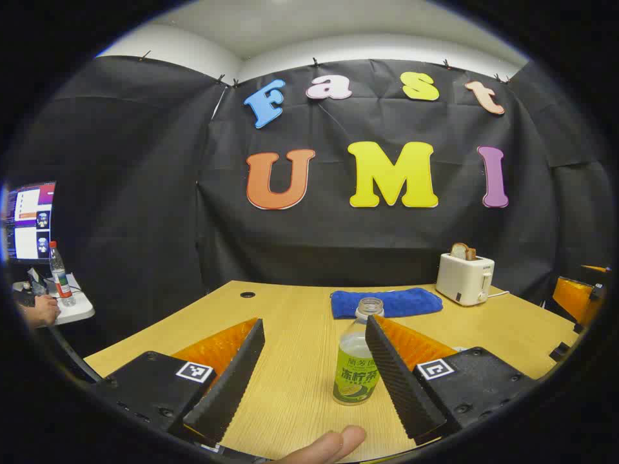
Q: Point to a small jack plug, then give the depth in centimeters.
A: I don't see any small jack plug in this image.
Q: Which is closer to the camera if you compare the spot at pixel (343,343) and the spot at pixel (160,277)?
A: The spot at pixel (343,343).
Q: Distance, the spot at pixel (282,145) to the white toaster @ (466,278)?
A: 85.2 cm.
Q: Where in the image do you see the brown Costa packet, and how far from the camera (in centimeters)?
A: I can't spot any brown Costa packet.
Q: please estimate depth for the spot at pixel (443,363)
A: 6.0 cm.
